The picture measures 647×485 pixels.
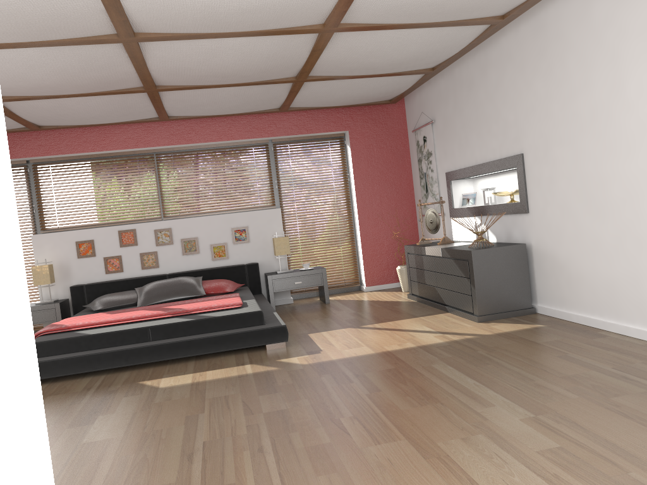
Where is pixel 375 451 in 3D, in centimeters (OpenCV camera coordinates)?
(22, 89, 239)

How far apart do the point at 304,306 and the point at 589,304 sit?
334 cm

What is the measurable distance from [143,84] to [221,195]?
236cm

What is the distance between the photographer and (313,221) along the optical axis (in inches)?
289

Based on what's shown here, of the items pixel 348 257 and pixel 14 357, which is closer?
pixel 14 357

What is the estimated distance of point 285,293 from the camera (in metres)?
7.01

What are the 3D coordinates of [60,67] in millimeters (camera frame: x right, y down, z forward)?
(-1937, -1286, 4124)

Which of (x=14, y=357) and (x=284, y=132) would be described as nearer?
(x=14, y=357)

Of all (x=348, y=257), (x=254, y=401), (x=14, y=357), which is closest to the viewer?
(x=14, y=357)

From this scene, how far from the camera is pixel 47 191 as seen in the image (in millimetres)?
6710

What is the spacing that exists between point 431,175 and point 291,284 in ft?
6.97

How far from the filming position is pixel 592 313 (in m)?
4.11

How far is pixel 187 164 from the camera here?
708 cm

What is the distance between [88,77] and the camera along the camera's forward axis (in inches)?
174

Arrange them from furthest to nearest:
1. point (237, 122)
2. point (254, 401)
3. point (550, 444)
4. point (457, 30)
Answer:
point (237, 122) → point (457, 30) → point (254, 401) → point (550, 444)

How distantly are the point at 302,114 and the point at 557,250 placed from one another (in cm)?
380

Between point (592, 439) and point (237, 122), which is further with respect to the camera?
point (237, 122)

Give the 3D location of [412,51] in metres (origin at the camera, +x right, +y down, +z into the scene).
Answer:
(0.75, -1.61, 4.72)

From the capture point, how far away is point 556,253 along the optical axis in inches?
176

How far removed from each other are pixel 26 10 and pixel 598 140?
3636 mm

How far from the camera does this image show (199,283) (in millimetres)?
6182

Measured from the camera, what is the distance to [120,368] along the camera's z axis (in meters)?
4.49

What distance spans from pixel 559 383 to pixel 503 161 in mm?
2582
